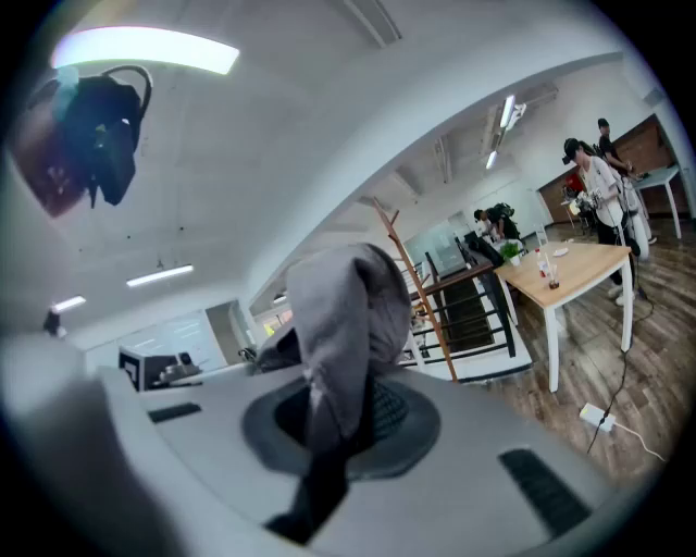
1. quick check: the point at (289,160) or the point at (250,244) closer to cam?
point at (289,160)
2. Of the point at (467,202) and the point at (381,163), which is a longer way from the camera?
point at (467,202)
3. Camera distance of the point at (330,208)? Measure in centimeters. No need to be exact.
176
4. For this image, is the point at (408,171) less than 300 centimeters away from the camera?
No.
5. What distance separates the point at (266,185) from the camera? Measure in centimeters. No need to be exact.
240
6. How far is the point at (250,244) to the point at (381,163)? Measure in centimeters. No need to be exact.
306
